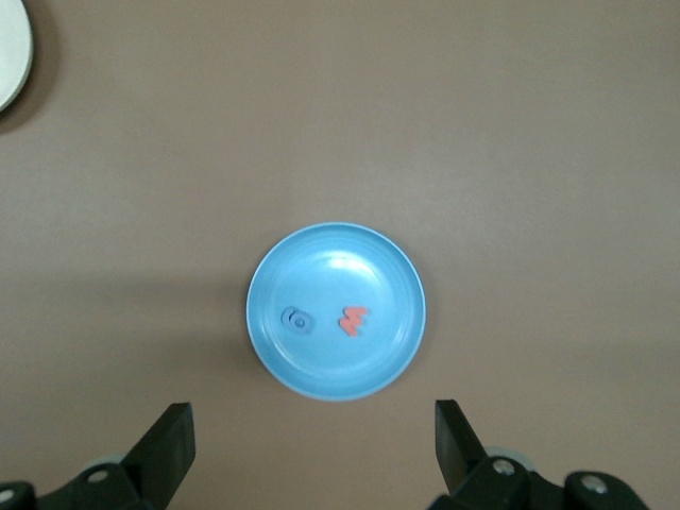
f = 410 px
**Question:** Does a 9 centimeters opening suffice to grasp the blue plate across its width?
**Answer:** No.

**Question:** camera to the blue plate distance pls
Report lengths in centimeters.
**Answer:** From the viewpoint of this photo, the blue plate is 47 centimeters away.

